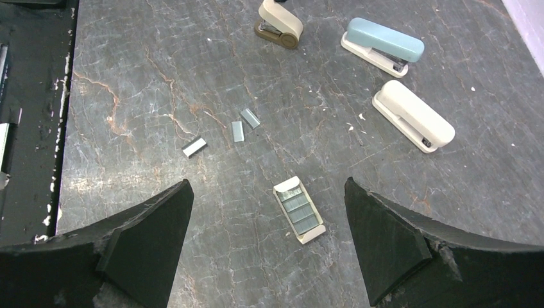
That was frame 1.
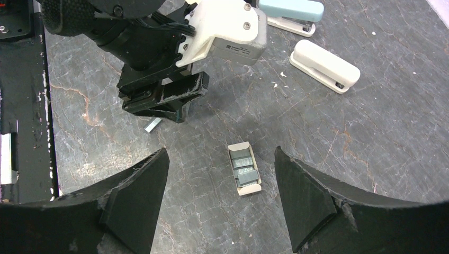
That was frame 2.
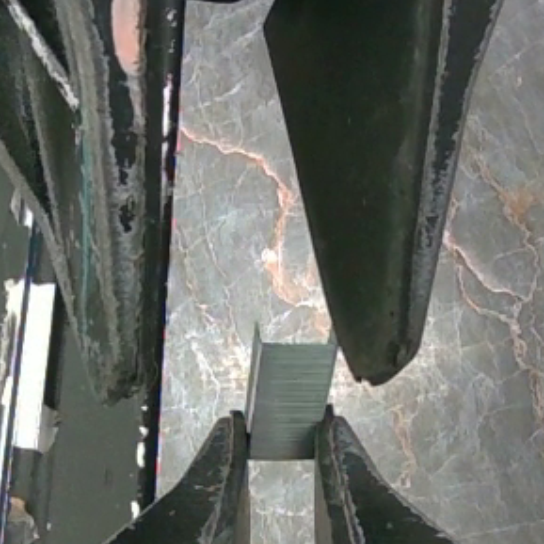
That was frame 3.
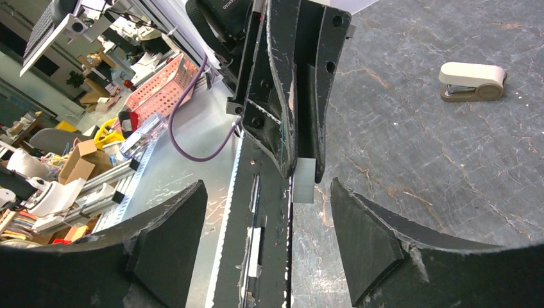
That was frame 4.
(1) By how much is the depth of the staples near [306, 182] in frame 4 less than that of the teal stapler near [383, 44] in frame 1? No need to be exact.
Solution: 21 centimetres
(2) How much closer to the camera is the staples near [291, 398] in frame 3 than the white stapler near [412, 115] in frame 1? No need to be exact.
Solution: 21 centimetres
